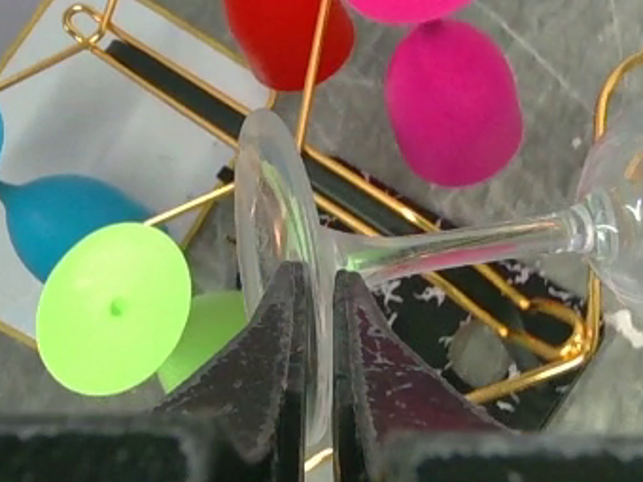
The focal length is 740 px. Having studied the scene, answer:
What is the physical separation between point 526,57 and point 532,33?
25mm

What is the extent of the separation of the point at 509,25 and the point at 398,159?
155mm

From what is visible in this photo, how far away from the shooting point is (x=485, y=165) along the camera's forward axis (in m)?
0.449

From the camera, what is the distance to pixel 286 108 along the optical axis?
674 mm

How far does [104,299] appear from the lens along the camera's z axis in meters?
0.322

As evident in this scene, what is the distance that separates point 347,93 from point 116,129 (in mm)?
204

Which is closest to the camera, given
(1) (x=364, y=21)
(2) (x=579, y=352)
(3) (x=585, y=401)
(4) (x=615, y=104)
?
(2) (x=579, y=352)

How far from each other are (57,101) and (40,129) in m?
0.028

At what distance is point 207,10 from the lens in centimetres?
74.9

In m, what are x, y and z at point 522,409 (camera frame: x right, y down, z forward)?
(0.138, 0.115, 0.511)

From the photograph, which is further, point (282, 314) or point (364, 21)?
point (364, 21)

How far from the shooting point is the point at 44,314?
32.4 centimetres

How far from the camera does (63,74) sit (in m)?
0.619

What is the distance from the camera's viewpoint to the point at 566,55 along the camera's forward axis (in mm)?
607

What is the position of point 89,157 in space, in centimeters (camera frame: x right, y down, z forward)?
(-19.4, -7.0, 62.1)

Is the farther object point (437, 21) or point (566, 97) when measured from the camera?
point (566, 97)

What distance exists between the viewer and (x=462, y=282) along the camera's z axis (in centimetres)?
29.9

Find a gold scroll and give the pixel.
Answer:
(602, 110)
